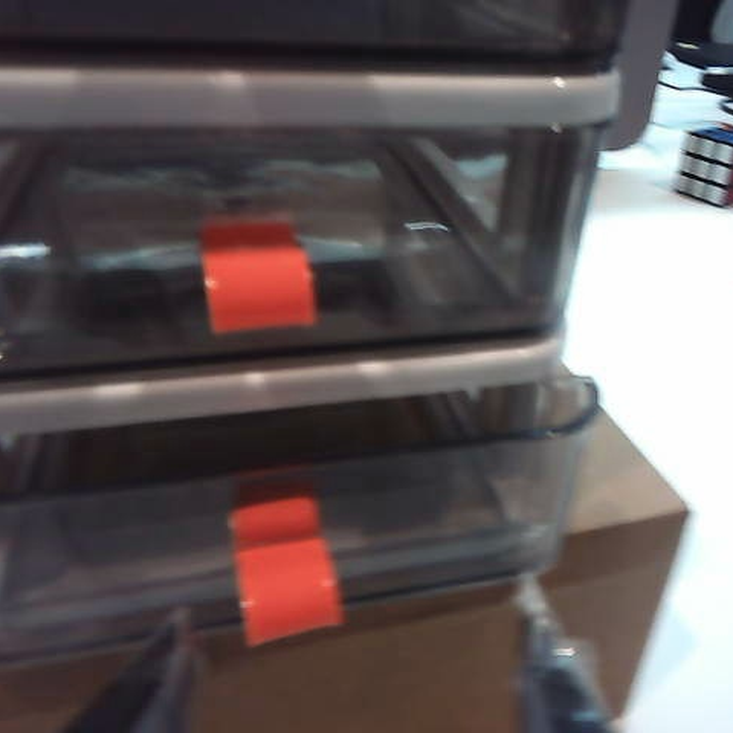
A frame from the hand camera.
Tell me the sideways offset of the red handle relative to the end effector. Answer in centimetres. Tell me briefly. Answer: Close to 1.7 centimeters left.
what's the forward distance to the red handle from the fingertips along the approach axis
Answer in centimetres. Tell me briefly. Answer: 2.9 centimeters from the fingertips.
